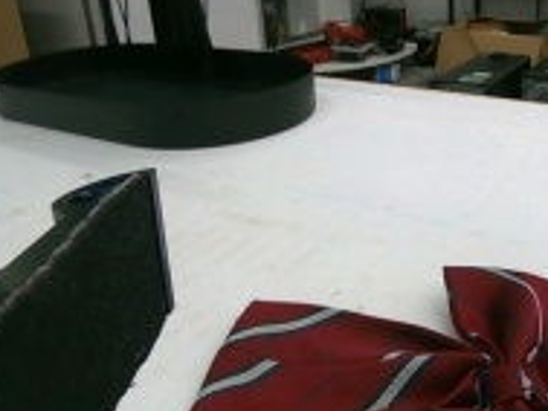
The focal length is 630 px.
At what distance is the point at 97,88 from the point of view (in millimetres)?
605

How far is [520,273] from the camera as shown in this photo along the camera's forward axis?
21.6 centimetres

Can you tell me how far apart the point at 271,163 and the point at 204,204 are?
60 millimetres

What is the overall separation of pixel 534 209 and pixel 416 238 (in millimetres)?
63

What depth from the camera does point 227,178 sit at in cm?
37.1

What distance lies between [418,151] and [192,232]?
145 mm

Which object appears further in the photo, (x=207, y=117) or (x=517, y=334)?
(x=207, y=117)

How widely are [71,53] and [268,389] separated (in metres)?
0.518

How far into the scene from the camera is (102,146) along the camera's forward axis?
44.9cm

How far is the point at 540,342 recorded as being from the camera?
0.180 metres

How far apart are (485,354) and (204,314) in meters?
0.109

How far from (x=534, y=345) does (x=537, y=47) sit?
2.504 meters

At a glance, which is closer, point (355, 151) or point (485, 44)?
point (355, 151)

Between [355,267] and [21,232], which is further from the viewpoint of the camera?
[21,232]

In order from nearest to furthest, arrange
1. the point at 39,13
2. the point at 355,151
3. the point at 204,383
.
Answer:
the point at 204,383
the point at 355,151
the point at 39,13

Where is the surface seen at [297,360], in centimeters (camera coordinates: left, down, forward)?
(-0.8, 4.9, 20.4)

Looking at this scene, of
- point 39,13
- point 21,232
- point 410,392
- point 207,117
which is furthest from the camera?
point 39,13

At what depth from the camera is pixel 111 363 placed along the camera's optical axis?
0.080 metres

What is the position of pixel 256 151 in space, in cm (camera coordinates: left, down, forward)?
(0.9, -3.4, 40.7)

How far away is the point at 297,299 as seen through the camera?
24.6 cm

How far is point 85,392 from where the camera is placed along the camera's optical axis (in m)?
0.075

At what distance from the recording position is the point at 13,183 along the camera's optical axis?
0.401 meters

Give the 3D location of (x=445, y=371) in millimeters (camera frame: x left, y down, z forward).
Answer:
(-50, 49, 180)
